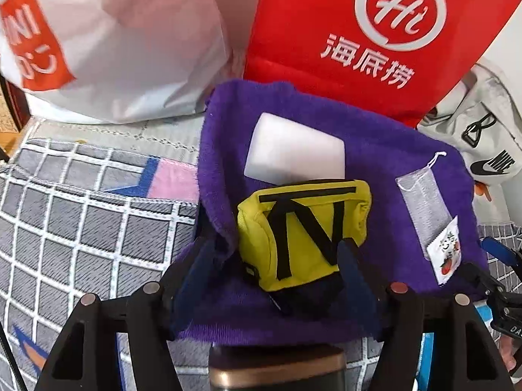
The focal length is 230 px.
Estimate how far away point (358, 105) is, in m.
0.237
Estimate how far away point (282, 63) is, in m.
0.206
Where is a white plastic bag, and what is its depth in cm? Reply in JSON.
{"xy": [108, 25], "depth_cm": 7.9}
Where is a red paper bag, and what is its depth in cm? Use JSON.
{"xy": [373, 14], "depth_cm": 14.2}
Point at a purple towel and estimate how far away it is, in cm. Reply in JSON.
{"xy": [355, 146], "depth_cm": 24.7}
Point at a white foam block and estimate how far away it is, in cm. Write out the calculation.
Pixel: (294, 158)
Edge pixels: (250, 143), (345, 167)
Size in pixels = sqrt((345 - 250)^2 + (167 - 143)^2) = 98 px
Real size ≈ 8.2 cm
Distance = focal length * real size / size in pixels = 230 * 8.2 / 98 = 19.2 cm
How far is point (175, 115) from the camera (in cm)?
20.0
